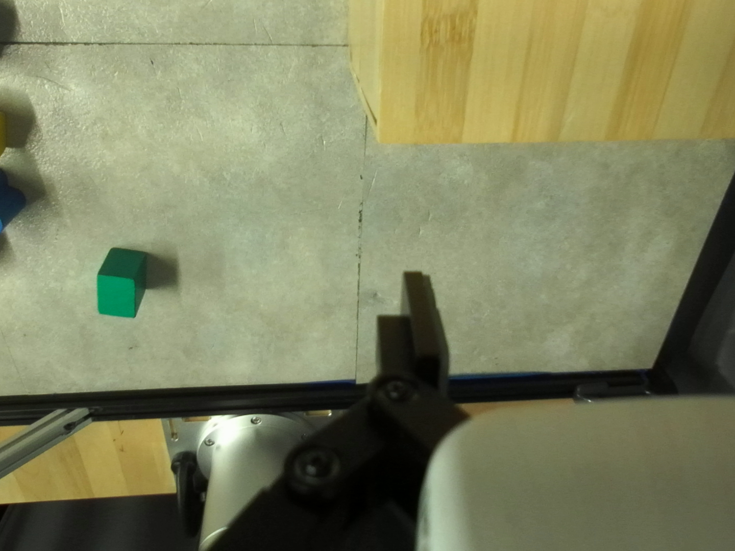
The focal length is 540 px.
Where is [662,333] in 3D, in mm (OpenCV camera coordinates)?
(289, 57, 543)

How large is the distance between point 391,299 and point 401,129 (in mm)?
261

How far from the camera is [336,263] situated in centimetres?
45.7

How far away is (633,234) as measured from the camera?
0.477 meters

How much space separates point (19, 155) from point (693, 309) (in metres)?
0.589

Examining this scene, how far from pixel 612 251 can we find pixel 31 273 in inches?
19.22

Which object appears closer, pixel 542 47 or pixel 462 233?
pixel 542 47

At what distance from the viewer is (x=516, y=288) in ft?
1.620

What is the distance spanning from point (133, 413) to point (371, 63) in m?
0.404

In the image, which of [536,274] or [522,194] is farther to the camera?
[536,274]

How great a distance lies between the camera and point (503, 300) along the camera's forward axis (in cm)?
49.9

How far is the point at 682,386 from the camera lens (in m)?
0.610

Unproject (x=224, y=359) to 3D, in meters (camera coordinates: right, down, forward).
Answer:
(-0.132, 0.078, 0.499)

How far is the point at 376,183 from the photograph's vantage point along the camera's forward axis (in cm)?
42.3

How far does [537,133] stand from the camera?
0.245 m

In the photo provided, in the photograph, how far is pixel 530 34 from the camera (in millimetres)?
222

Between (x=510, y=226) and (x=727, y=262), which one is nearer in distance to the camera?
(x=510, y=226)
